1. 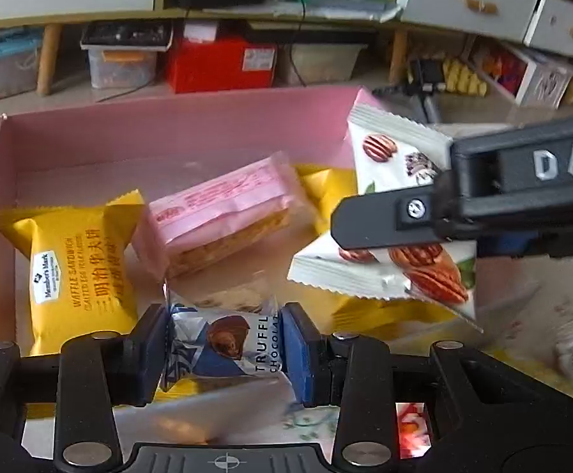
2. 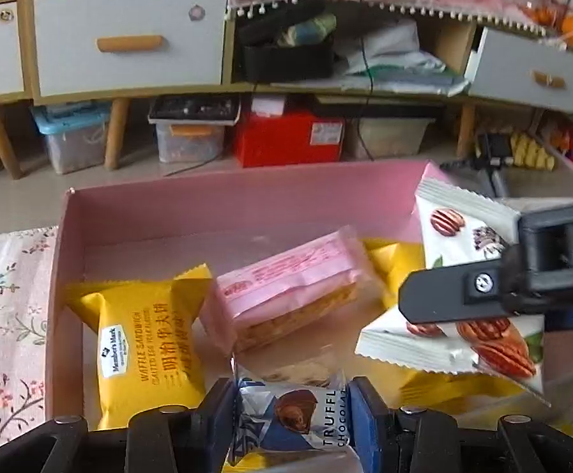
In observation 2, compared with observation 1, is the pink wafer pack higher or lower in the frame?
Lower.
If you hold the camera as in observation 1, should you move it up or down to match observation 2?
Up.
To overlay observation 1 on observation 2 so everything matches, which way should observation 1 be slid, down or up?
Down.
